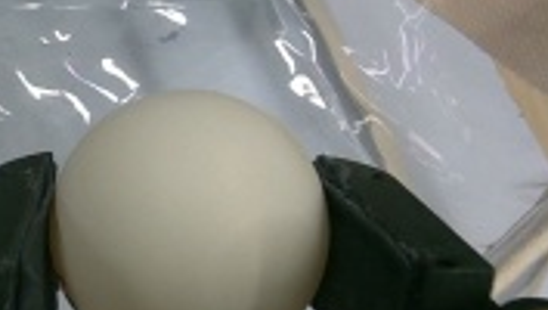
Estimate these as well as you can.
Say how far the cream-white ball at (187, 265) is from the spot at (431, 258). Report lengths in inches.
1
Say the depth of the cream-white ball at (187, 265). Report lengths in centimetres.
8
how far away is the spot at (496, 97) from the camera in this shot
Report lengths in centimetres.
41
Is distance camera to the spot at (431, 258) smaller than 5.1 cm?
Nope.
